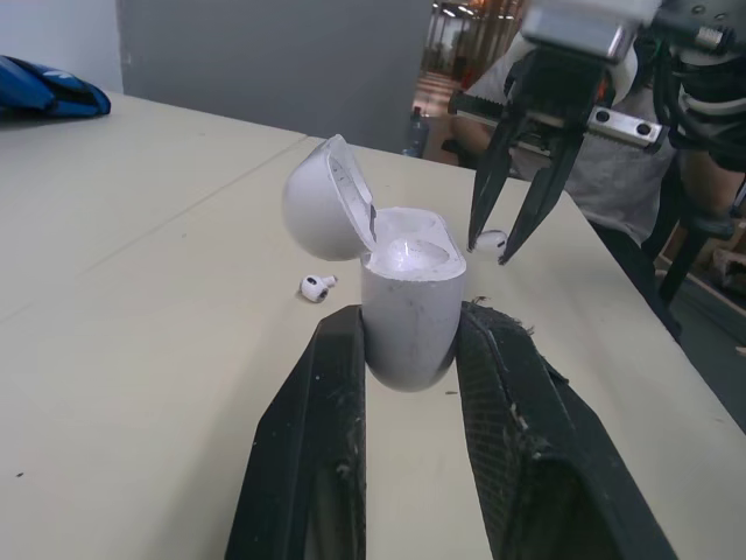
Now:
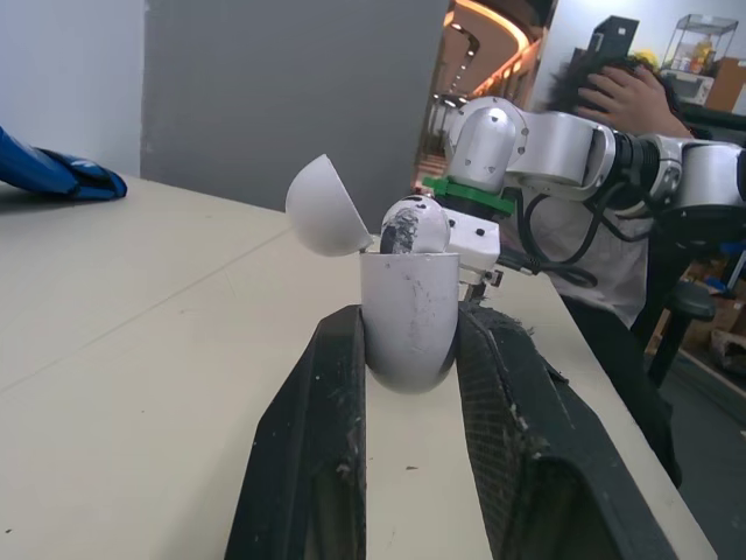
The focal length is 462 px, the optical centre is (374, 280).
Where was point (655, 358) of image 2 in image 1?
[666, 278]
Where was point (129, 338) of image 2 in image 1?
[127, 260]
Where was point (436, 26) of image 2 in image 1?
out of view
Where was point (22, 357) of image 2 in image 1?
[15, 281]
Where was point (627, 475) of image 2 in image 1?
on the gripper
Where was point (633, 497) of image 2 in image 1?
on the gripper
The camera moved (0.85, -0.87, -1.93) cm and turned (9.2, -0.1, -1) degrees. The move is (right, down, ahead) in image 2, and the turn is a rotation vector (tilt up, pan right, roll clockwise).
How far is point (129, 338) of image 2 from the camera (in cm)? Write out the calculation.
Match in image 1: (127, 260)
Lens distortion: small
Corrected for the turn = (127, 260) rotated by (-9.2, 0.1, 1) degrees = (126, 330)
Disparity in y = 330 - 338 = -8 px, too small to triangulate
Depth by eye ≈ 32.3 cm
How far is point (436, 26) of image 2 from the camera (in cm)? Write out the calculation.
Match in image 1: out of view, so can't triangulate
Depth by eye ≈ 76.1 cm
